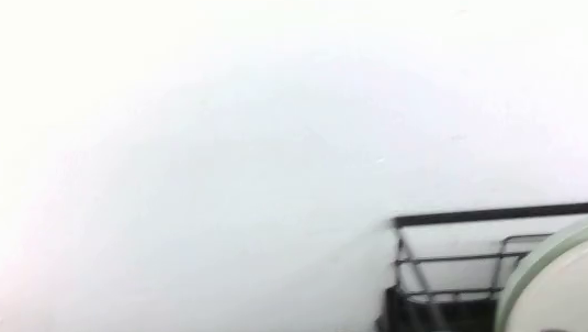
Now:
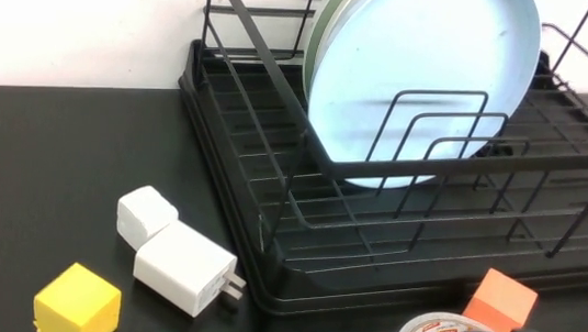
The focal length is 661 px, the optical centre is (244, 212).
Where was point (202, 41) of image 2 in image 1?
[395, 290]
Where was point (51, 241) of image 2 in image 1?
out of view
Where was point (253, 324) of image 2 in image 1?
out of view
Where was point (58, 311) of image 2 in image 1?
out of view
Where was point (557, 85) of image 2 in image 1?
out of view
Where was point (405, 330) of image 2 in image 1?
out of view
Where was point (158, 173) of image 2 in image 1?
out of view
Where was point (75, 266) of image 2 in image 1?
out of view
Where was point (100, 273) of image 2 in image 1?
out of view
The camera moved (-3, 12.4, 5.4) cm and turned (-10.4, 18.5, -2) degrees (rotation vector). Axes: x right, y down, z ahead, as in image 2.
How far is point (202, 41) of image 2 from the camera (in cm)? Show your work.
Match in image 1: (395, 290)
Lens distortion: small
Without the rotation = (395, 290) rotated by (10.4, -18.5, 2) degrees = (177, 170)
Shift in y = 170 - 41 = 129 px
Pixels from centre = 170 - 212 = -42 px
Depth = (focal length · move down - pixels from centre · move ahead) / shift = (661 · 12.4 - (-42) · 5.4) / 129 = (8196.4 - (-226.8)) / 129 = 8423.2 / 129 = 65.3 cm
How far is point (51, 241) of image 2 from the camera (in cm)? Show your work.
Match in image 1: out of view, so can't triangulate
Depth by eye ≈ 49.0 cm
